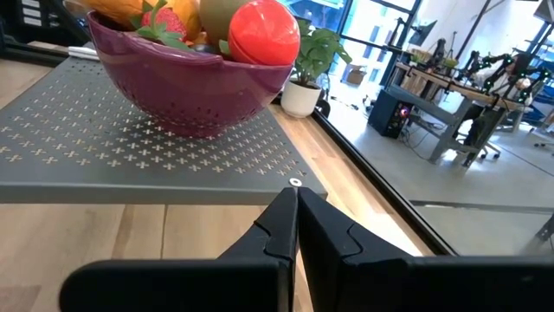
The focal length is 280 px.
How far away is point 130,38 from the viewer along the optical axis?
0.465 feet

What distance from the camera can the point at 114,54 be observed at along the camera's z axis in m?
0.154

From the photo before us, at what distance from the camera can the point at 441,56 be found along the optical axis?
364.3 centimetres

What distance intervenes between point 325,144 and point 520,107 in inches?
152.18

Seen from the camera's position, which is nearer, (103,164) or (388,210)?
(103,164)

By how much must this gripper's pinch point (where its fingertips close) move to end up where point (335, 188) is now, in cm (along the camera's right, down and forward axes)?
(9.1, 4.0, 37.2)

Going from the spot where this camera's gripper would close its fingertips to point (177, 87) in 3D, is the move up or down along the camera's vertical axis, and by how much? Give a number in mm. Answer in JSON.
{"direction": "up", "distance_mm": 56}

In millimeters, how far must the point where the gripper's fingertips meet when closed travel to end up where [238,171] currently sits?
95

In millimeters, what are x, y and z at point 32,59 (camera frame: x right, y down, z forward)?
(-531, -206, 608)

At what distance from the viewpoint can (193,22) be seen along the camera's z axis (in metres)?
0.224

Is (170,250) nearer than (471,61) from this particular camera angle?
Yes

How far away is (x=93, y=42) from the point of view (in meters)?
0.173

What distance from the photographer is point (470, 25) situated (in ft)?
11.916

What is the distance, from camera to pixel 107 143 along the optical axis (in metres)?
0.185

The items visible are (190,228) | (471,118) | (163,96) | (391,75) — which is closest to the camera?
(163,96)

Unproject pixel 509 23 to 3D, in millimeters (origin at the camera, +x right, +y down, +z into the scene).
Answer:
(2923, -1625, 3488)

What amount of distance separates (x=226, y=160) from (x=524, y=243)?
2.994 m

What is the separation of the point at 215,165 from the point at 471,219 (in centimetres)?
281.2

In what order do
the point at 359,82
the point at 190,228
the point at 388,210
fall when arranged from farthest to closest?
the point at 359,82 > the point at 388,210 > the point at 190,228

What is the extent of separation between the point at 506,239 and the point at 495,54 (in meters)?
2.598

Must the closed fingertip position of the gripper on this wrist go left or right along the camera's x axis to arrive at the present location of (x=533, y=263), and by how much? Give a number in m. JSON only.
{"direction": "right", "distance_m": 0.022}

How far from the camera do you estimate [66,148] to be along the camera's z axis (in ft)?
0.552

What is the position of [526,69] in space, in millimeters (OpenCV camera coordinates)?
(2925, -980, 3249)

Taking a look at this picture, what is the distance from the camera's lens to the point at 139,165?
173 mm

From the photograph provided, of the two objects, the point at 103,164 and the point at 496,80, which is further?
the point at 496,80

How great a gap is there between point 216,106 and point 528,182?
4704mm

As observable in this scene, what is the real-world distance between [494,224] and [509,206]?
0.588m
